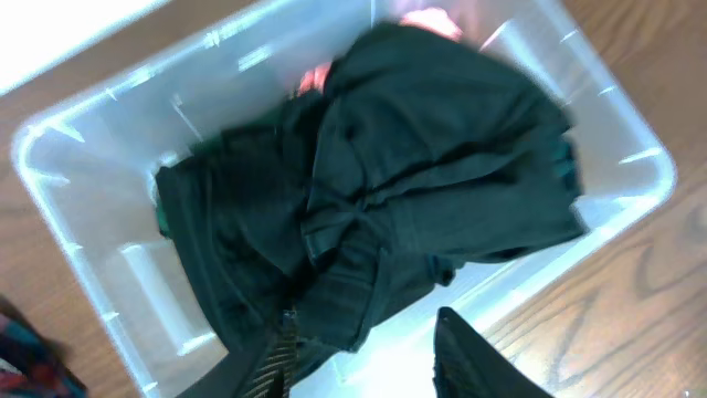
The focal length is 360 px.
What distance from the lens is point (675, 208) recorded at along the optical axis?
39.9 centimetres

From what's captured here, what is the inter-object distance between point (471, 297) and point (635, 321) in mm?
231

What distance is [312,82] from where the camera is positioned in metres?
0.345

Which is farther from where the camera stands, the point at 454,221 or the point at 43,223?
the point at 43,223

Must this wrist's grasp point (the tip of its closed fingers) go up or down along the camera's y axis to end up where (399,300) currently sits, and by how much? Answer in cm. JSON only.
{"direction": "down", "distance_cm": 4.9}

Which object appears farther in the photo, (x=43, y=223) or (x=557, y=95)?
(x=43, y=223)

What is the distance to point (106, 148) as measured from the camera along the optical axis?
27.9 centimetres

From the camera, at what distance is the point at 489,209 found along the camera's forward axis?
252mm

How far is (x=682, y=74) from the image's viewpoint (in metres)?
0.420

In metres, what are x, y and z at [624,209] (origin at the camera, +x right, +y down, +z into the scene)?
(0.194, 0.007, 0.256)

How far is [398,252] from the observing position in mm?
262

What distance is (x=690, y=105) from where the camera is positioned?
0.415 metres

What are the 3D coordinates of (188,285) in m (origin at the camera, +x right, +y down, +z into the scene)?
(-0.141, 0.072, 0.299)

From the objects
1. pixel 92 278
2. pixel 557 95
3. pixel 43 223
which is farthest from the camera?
pixel 43 223

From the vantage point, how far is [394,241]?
0.847 feet

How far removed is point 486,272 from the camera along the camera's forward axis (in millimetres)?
311

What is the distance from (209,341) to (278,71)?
23.9 centimetres

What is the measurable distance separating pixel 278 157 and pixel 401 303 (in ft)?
0.509

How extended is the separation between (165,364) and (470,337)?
23.5 centimetres

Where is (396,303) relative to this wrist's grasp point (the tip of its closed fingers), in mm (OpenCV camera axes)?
(34, 52, 201)

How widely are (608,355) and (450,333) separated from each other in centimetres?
40.6

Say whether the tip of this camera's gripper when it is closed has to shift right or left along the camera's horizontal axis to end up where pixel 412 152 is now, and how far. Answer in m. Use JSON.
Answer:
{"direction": "right", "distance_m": 0.043}

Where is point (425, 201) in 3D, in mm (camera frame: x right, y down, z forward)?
(49, 1, 255)

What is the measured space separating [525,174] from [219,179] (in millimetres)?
226

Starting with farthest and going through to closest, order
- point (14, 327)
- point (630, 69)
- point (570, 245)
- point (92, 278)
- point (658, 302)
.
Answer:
1. point (630, 69)
2. point (658, 302)
3. point (14, 327)
4. point (570, 245)
5. point (92, 278)

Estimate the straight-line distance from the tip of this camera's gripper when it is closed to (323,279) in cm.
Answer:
15.8

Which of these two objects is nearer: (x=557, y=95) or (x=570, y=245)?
(x=570, y=245)
